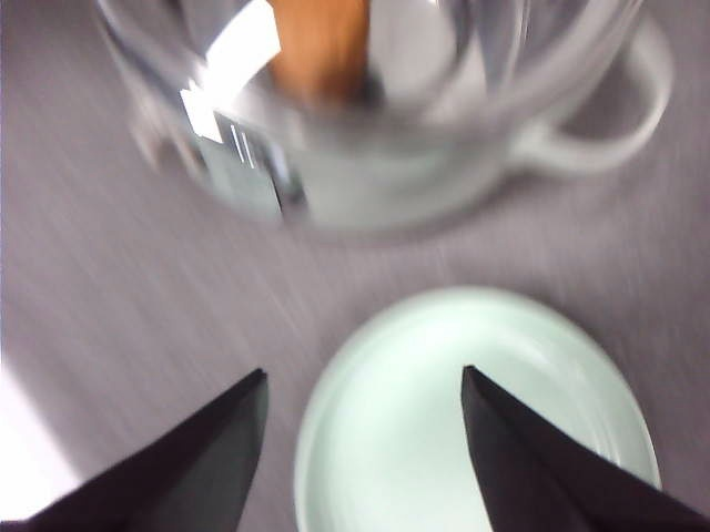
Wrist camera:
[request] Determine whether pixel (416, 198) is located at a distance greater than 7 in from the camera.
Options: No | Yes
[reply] Yes
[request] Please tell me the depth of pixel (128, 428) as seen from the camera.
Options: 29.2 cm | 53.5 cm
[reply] 29.2 cm
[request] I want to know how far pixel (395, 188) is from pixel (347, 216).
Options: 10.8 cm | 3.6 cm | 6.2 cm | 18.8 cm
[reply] 3.6 cm
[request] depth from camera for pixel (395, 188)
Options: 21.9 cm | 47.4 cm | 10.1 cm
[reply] 21.9 cm
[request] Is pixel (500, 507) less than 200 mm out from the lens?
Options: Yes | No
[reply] Yes
